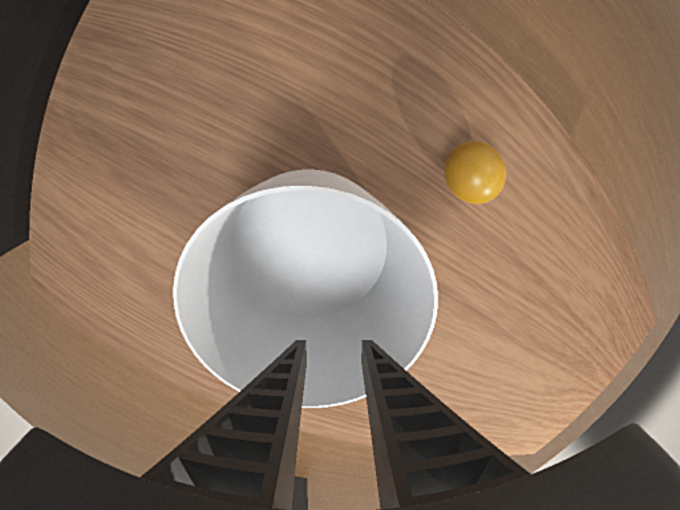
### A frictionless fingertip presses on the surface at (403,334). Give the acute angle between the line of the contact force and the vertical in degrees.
89 deg

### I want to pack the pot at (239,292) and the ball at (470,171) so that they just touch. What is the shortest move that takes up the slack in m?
0.062 meters

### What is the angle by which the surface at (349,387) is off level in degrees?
89 deg

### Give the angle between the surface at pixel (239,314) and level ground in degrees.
87 deg

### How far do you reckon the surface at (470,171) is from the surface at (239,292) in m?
0.235 meters

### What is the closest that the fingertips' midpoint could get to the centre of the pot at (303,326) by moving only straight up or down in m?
0.033 meters

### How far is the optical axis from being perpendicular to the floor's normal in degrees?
66 deg

